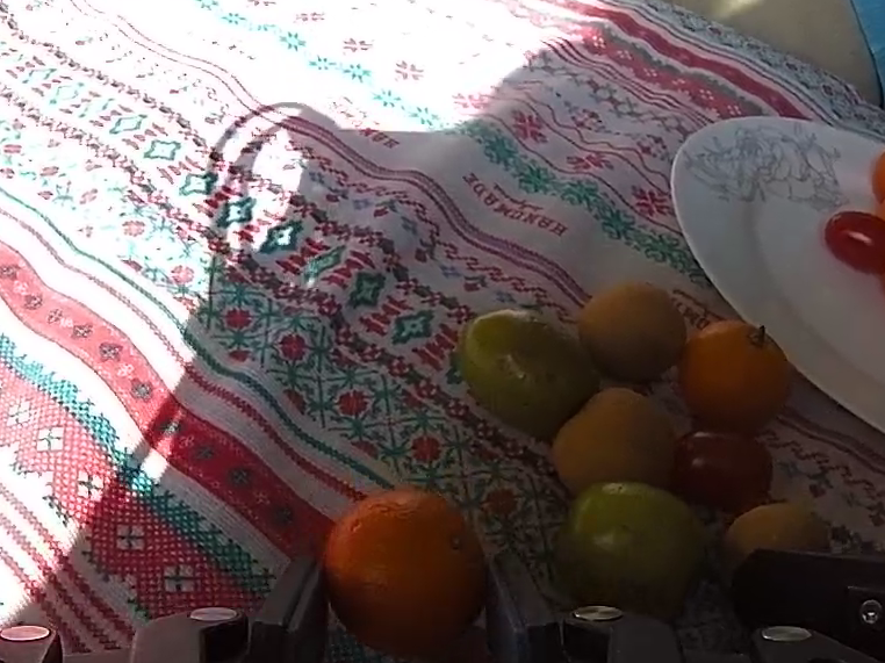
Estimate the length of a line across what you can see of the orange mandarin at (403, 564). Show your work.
Real size ≈ 2.8 cm
Edge pixels: (387, 492), (425, 657)
Size in the image = √((425 - 387)² + (657 - 492)²) = 169 px
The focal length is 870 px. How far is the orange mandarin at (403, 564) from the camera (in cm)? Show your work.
Distance = focal length × real size / size in the image = 870 × 2.8 / 169 = 14.4 cm
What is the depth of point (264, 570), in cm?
17.7
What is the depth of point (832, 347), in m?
0.250
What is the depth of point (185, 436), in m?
0.195
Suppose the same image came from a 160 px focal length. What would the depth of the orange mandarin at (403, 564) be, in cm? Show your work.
Distance = focal length × real size / size in the image = 160 × 2.8 / 169 = 2.7 cm
